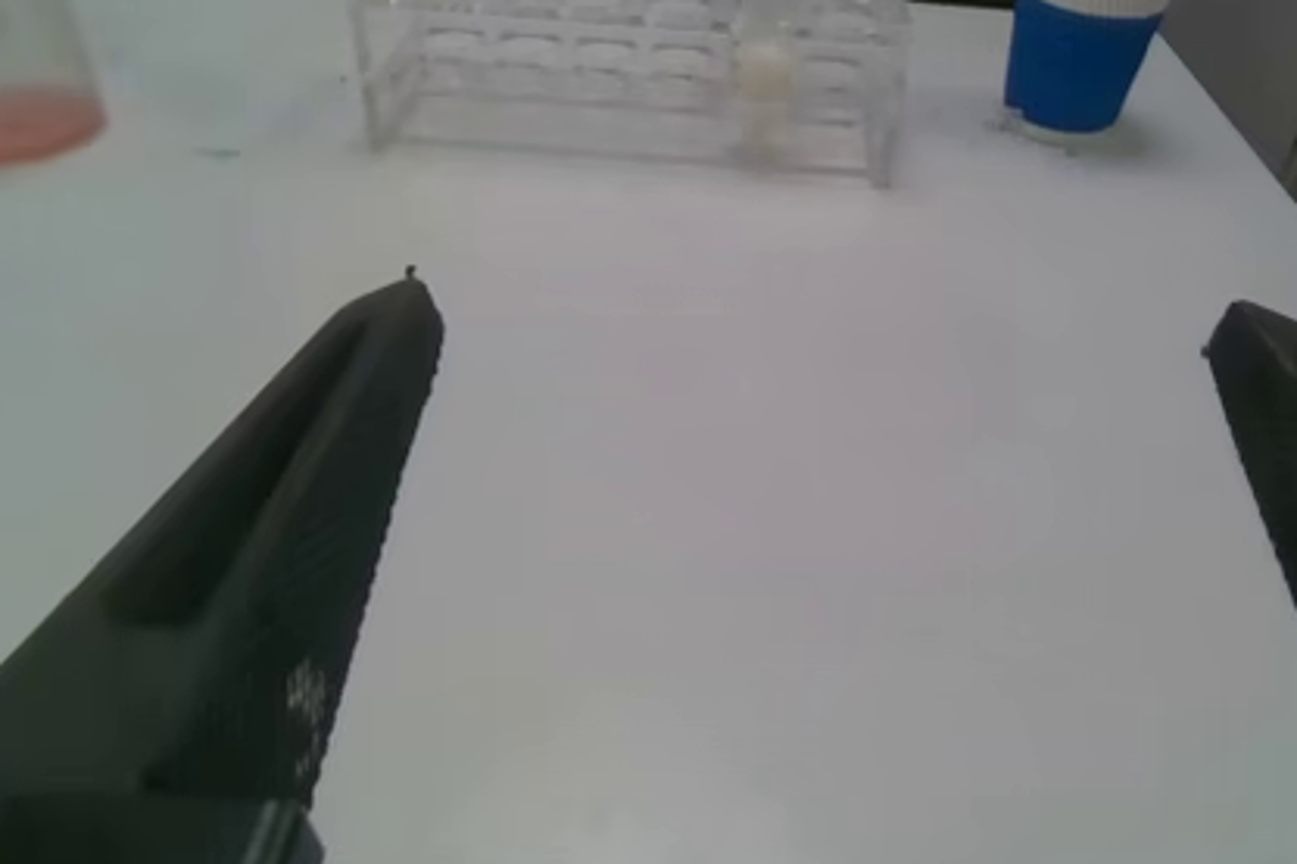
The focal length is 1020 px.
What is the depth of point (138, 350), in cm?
34.1
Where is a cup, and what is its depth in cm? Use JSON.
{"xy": [1092, 4], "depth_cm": 45.7}
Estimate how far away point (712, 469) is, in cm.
31.5
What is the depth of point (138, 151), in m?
0.443
